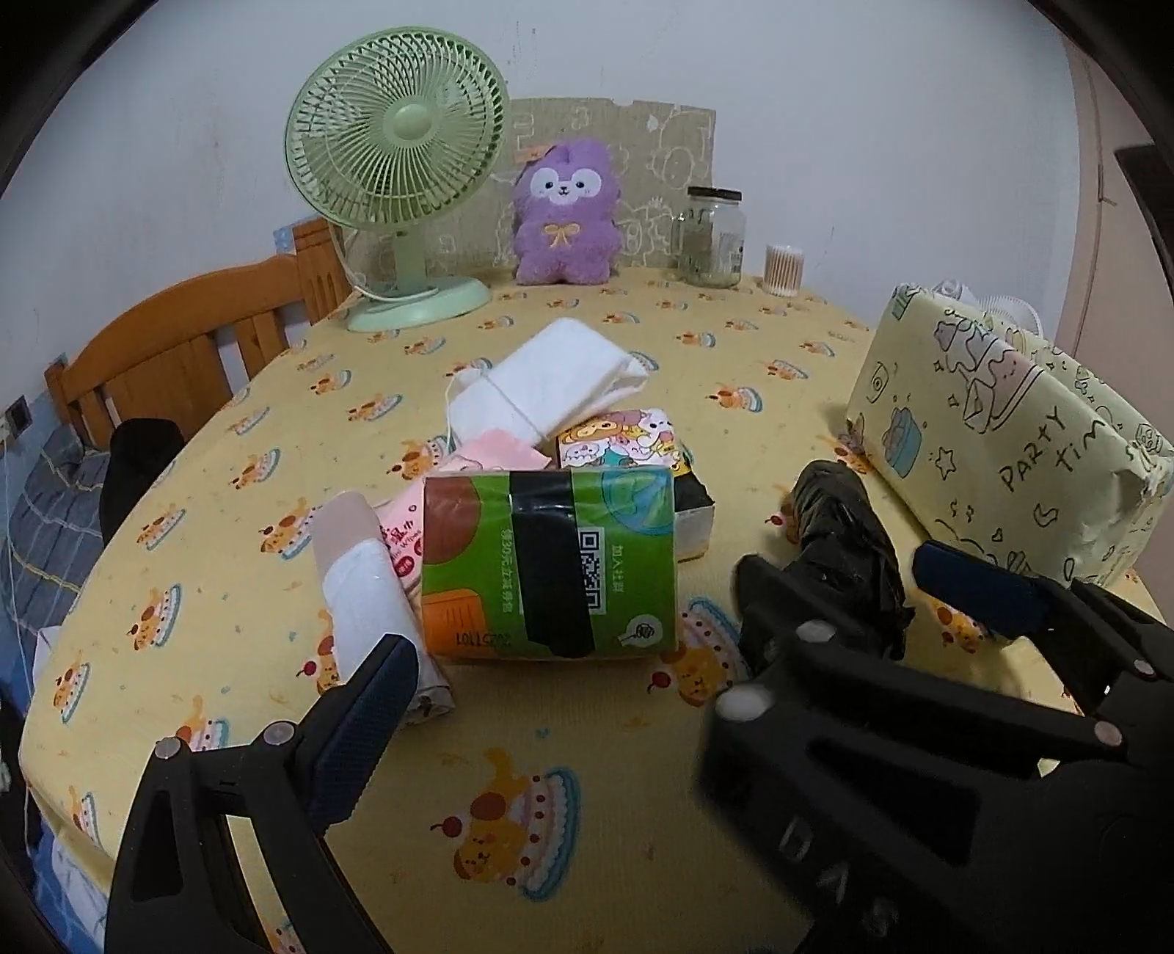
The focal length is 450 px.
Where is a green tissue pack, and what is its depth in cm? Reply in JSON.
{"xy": [551, 566], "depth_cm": 12.0}
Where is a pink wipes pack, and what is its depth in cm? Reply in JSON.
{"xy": [404, 529], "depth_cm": 16.1}
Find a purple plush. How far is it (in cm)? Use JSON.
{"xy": [562, 213], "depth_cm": 46.6}
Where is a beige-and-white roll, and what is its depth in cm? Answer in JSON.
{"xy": [360, 580], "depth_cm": 13.3}
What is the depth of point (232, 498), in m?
0.20
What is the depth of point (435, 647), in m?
0.12
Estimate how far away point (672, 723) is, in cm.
11.7
